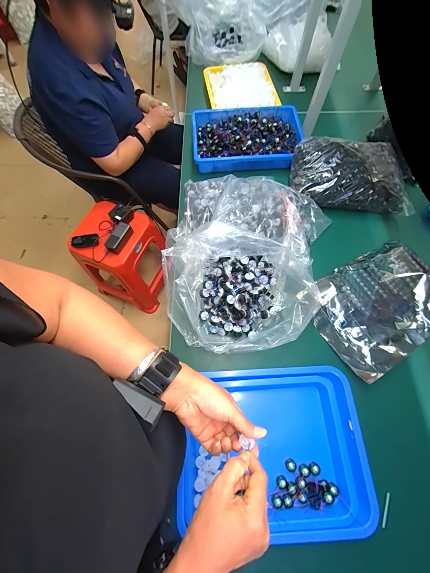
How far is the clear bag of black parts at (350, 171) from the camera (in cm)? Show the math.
Edges: (290, 170), (405, 181)
Real span ≈ 35.3 cm
Span in pixels = √((405 − 290)² + (181 − 170)²) = 116 px
Focal length ≈ 230 px
Depth = focal length × real span / span in pixels = 230 × 35.3 / 116 = 70.0 cm
